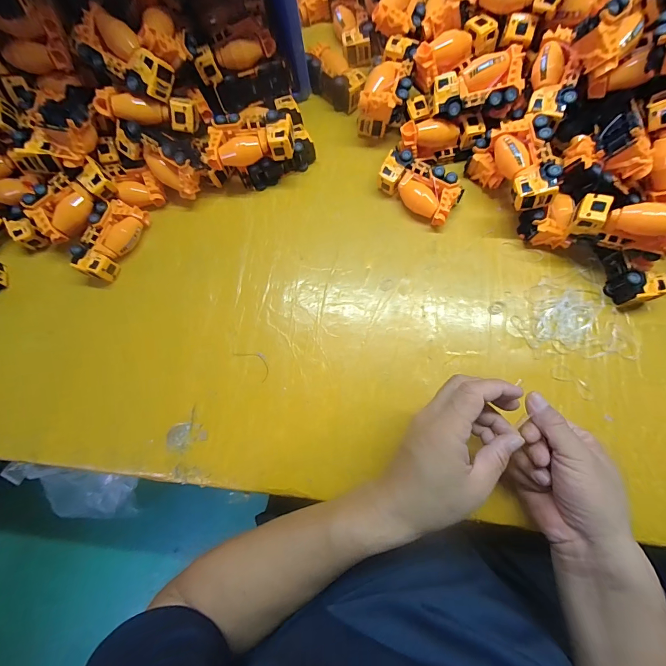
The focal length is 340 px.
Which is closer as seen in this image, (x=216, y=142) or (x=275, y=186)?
(x=216, y=142)

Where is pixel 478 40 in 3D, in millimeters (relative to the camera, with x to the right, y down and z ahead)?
(178, -357, 417)

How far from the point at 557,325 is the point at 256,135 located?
423 mm

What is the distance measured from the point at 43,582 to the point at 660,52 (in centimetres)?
194.3

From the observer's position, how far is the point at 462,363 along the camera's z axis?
1.289ft

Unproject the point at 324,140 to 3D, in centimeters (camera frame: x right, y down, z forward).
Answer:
(-1.2, -27.3, 48.4)

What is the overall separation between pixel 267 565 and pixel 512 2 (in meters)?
0.64

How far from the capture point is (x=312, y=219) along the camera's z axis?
1.482 feet

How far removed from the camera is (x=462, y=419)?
0.27 metres

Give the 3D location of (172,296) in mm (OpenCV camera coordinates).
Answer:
(-206, -46, 437)

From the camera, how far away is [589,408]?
1.221 ft

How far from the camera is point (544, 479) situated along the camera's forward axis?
0.30 m

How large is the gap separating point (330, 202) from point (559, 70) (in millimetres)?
297

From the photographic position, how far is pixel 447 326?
404 millimetres

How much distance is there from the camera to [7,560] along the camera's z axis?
1.07 m

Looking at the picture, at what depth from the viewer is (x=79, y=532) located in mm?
1261

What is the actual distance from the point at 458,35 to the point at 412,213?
0.21 metres

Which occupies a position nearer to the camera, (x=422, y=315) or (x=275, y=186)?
(x=422, y=315)

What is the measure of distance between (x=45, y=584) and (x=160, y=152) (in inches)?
61.69

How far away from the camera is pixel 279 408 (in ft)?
1.28
